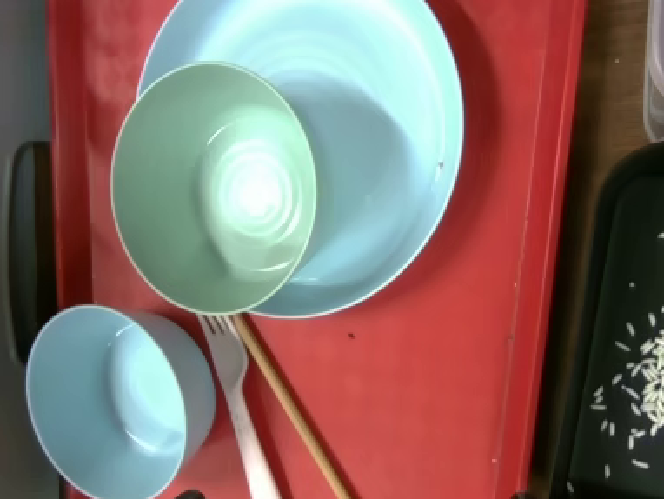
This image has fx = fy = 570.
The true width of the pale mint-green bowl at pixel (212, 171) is 10.5 centimetres.
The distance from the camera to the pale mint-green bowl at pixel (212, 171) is 31.7 centimetres.
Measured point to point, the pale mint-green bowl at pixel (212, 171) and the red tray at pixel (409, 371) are 15.6 centimetres apart.
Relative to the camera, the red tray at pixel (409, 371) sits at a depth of 29.8 centimetres.
